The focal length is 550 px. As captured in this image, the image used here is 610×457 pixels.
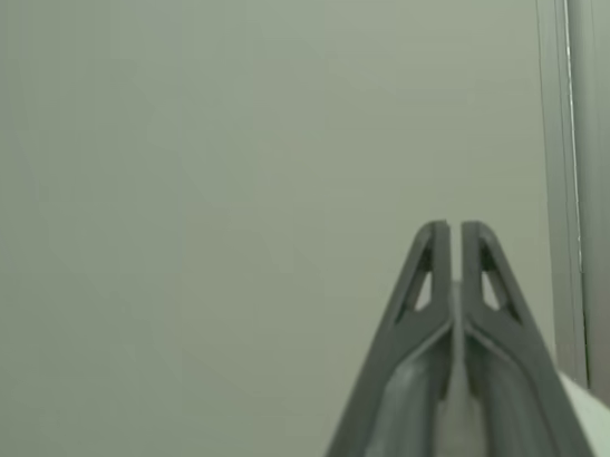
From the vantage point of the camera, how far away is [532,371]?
68 mm

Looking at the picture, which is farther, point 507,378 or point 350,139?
point 350,139

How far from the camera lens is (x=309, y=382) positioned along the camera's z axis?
1.548 feet

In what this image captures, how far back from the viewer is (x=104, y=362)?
1.542 ft

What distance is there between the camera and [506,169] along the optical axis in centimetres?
47.2

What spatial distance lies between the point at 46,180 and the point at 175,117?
0.331ft

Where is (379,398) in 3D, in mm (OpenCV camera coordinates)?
(9, 21, 70)

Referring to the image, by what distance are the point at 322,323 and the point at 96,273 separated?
173 mm

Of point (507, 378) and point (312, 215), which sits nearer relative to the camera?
point (507, 378)

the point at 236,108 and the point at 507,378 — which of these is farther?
the point at 236,108

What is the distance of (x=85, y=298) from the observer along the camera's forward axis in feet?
1.54

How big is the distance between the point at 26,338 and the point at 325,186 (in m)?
0.24

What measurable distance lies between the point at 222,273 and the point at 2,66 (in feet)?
0.72

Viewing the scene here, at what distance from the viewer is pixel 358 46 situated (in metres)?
0.47

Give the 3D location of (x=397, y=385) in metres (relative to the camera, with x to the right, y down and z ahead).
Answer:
(0.012, 0.020, 0.071)

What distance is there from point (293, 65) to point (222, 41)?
0.189 feet

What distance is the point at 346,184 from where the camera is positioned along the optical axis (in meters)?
0.47

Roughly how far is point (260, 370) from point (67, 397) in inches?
5.37

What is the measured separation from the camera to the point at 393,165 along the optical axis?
0.47 metres

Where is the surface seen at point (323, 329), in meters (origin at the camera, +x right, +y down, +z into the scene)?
(0.017, 0.083, 0.472)

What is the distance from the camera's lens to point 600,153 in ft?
1.54
